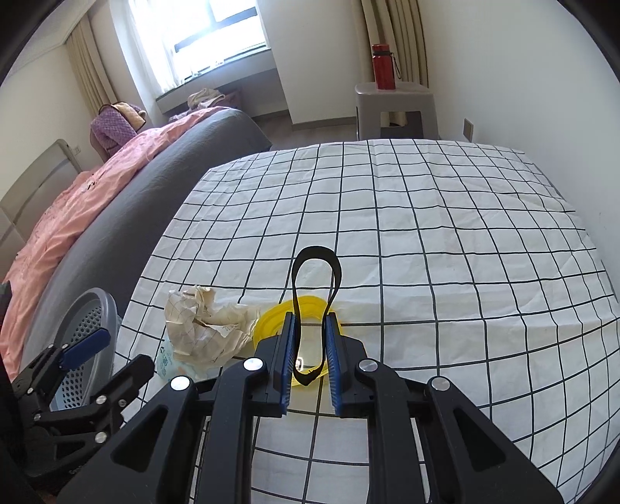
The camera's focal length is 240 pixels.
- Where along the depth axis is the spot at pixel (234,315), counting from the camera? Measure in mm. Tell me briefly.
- The range from the camera to the spot at pixel (234,315) is 193 millimeters.
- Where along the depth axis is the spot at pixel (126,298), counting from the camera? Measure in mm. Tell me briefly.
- The range from the camera to the spot at pixel (126,298) is 450 millimeters.
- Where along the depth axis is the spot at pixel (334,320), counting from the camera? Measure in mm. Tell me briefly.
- The range from the camera to the spot at pixel (334,320) is 113 millimeters.
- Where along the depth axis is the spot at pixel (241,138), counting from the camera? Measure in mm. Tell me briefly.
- The range from the camera to the spot at pixel (241,138) is 908 millimeters.
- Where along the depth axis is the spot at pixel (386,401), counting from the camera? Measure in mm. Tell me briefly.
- The range from the camera to the spot at pixel (386,401) is 59 millimeters.
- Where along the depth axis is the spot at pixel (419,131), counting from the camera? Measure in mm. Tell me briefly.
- The range from the camera to the spot at pixel (419,131) is 797 millimeters.
